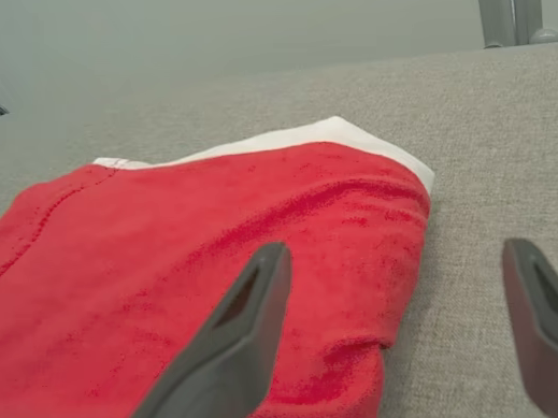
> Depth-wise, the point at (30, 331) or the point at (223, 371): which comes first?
point at (223, 371)
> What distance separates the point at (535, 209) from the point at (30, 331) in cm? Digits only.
17.2
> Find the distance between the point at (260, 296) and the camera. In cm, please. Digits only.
9.2
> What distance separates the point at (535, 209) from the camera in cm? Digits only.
18.4
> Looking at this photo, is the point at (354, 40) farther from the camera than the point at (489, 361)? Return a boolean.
True
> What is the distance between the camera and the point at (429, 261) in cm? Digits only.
18.4
